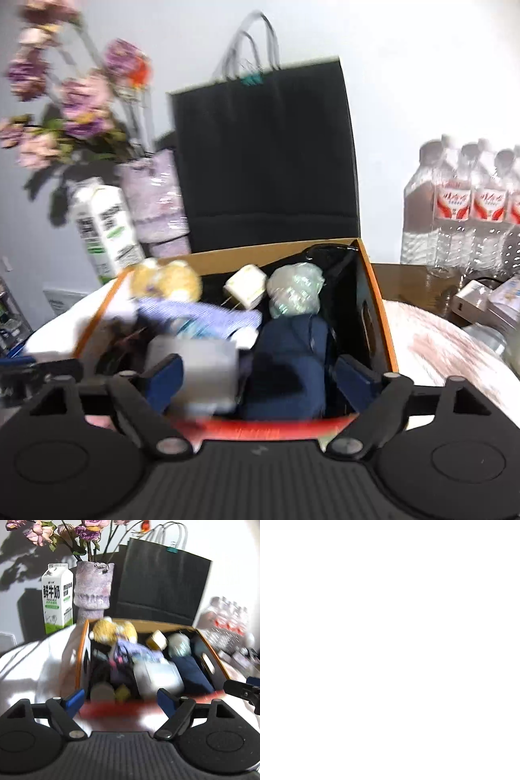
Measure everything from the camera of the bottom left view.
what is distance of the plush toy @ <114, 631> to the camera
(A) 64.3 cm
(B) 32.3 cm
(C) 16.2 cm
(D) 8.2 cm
(B) 32.3 cm
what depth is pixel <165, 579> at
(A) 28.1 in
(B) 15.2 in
(B) 15.2 in
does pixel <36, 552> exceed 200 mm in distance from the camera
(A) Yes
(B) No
(A) Yes
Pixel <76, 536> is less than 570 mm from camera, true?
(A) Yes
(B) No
(A) Yes
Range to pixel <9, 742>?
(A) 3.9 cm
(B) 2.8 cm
(A) 3.9 cm
